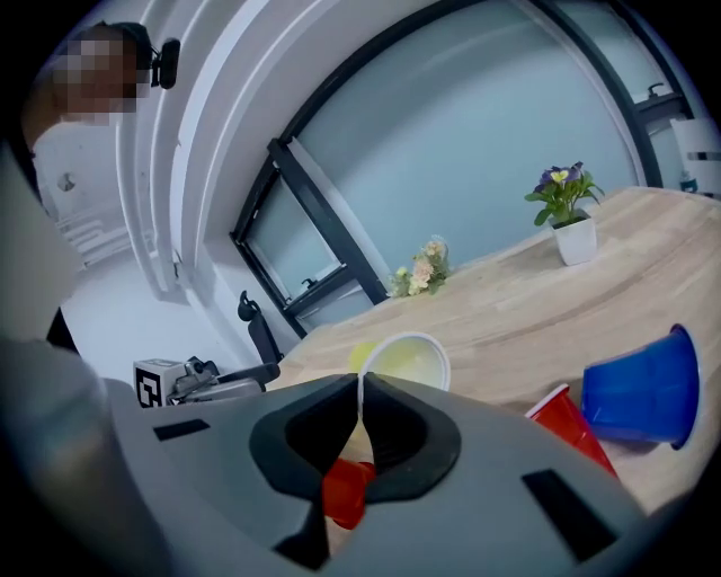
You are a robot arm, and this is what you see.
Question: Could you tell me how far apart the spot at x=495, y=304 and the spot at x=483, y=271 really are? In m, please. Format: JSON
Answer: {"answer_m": 0.142}

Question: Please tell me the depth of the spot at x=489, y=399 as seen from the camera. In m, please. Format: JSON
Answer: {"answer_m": 0.128}

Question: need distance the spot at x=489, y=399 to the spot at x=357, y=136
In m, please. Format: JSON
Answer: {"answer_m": 1.029}

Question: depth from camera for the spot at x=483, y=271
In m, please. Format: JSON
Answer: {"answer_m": 0.342}

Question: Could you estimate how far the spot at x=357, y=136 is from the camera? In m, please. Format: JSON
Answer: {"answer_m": 0.671}

